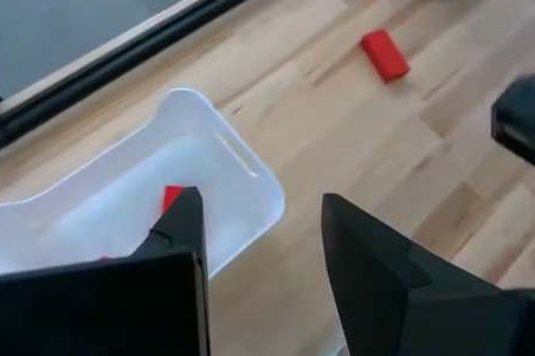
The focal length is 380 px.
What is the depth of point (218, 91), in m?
0.408
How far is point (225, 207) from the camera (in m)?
0.362
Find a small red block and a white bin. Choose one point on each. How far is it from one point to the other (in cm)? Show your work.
Small red block: pixel (379, 46), depth ~ 43.9 cm
White bin: pixel (84, 221), depth ~ 34.4 cm
Offset in the image plane ~ 34.6 cm
Depth offset = 43.9 - 34.4 = 9.5 cm
Straight-line distance = sqrt(offset in the image plane**2 + depth offset**2) = sqrt(34.6**2 + 9.5**2) = 35.9 cm
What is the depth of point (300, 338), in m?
0.328
